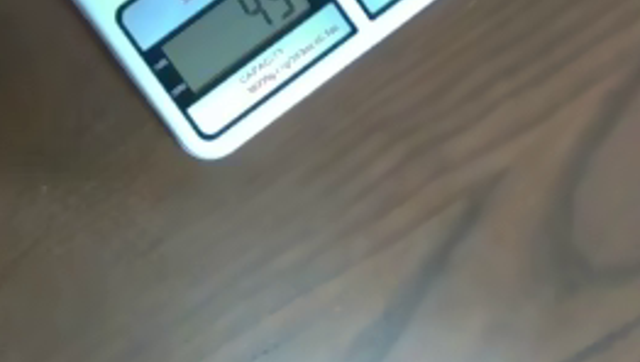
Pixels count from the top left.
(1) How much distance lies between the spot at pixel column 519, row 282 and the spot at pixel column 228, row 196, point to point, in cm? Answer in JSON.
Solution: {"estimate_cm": 11.2}
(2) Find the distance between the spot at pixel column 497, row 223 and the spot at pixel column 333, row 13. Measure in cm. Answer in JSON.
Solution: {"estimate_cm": 9.8}
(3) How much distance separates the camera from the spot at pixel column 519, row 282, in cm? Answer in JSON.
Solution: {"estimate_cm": 30.9}
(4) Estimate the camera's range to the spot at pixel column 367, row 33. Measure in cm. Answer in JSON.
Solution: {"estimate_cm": 29.1}
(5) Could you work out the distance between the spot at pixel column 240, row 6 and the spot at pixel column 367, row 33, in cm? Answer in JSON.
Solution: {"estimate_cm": 4.6}
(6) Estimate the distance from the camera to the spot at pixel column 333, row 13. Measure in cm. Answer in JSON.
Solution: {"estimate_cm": 28.7}
